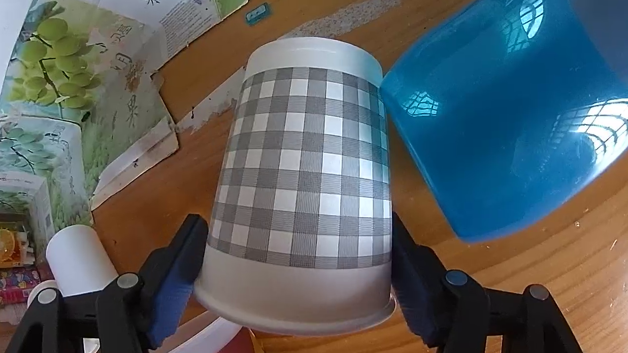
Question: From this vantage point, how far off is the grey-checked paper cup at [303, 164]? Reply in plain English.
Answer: It's about 0.080 metres away.

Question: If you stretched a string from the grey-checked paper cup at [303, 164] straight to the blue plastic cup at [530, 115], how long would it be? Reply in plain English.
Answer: Looks like 0.060 metres.

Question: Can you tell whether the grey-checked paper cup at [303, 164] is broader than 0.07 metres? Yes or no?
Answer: No

